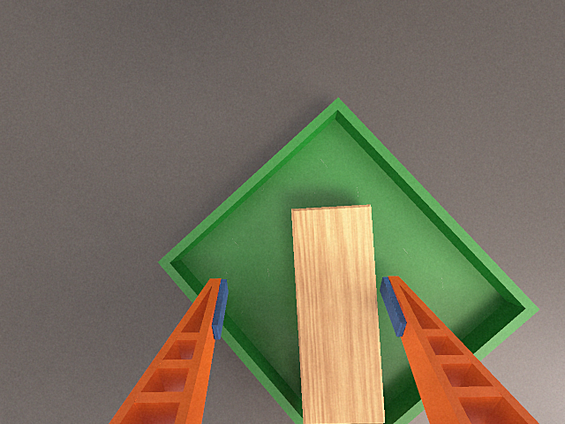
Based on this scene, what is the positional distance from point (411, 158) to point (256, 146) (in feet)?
0.23

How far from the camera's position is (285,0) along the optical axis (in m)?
0.15

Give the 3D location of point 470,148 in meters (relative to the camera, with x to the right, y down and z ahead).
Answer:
(0.084, -0.028, 0.143)

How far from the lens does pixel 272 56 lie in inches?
5.92

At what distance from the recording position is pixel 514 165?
0.464ft

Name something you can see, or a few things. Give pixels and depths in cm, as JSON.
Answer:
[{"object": "tray", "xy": [401, 248], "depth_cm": 14.1}, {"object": "block", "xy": [337, 315], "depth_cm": 12.4}]

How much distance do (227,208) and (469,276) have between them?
108 millimetres

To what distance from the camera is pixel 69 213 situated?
15.5 centimetres

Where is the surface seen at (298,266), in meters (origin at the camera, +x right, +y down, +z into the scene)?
(0.006, 0.021, 0.125)

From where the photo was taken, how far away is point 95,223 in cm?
15.4

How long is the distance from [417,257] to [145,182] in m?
0.13

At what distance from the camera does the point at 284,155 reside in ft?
0.44

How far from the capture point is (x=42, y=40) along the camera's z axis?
158 millimetres

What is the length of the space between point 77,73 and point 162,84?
0.143 feet

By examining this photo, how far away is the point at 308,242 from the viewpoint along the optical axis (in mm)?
125
